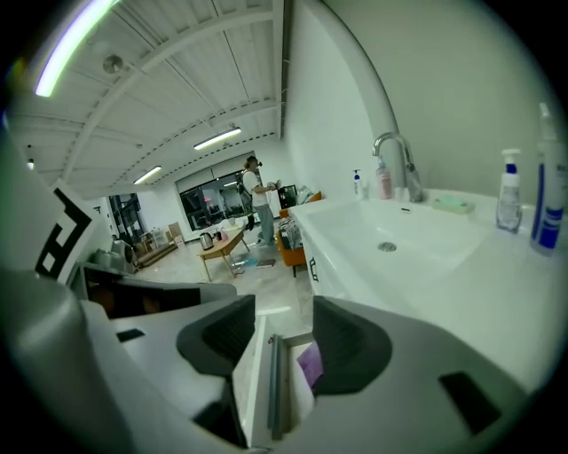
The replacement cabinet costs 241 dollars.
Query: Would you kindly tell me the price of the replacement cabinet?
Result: The replacement cabinet costs 241 dollars.
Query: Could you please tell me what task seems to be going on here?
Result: Possibly handling items in a drawer
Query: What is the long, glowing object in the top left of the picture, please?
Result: It is a ceiling light.
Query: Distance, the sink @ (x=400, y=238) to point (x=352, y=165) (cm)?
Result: That's roughly 66 cm.
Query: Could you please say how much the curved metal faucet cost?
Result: Sorry, the photo can't tell me that.
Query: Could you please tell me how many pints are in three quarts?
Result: There are six pints in three quarts.
